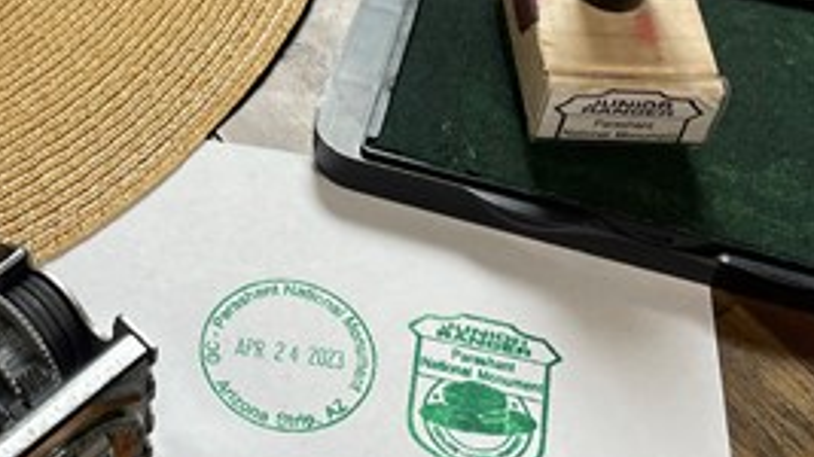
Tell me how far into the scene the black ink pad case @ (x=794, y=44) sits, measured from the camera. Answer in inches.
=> ~19.6 in
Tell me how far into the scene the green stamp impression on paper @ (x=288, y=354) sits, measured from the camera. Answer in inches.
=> ~18.1 in
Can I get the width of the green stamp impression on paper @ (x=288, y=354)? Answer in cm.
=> ~3.8 cm
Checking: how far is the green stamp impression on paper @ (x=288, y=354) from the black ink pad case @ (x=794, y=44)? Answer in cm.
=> ~14.4 cm
